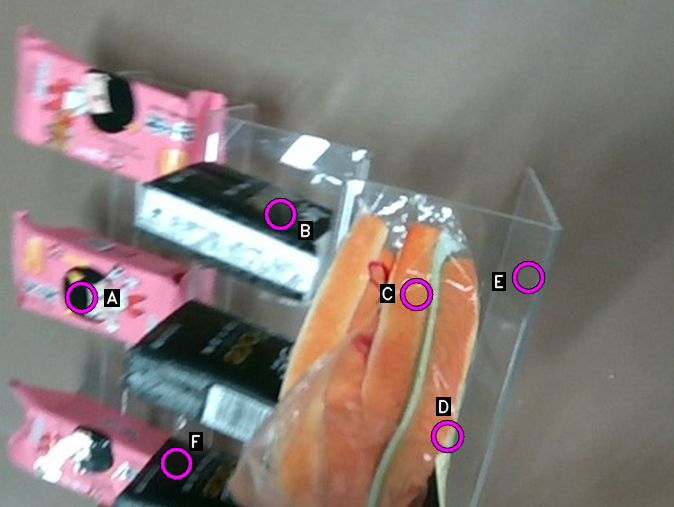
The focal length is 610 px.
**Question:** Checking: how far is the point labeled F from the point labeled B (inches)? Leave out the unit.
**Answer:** 5.9

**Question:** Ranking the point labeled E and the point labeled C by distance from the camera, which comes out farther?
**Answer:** point labeled E

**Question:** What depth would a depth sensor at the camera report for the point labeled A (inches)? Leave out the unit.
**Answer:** 14.2

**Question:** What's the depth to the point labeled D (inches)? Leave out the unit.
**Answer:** 5.3

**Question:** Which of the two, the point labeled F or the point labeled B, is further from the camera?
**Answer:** point labeled F

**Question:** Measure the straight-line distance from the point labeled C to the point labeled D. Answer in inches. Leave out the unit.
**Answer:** 1.4

